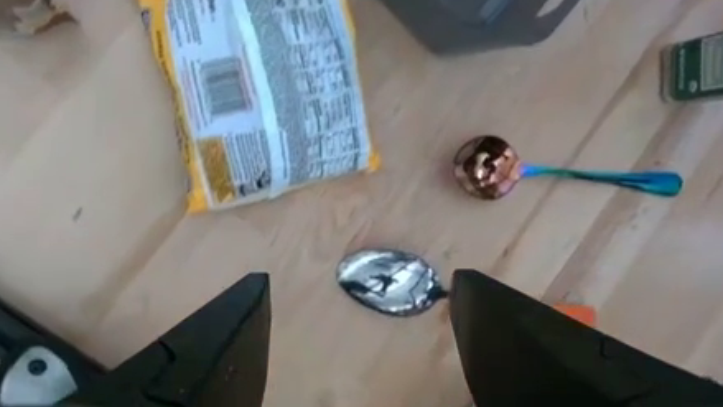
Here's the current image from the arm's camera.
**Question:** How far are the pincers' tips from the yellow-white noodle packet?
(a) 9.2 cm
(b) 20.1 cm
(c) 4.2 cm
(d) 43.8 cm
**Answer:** b

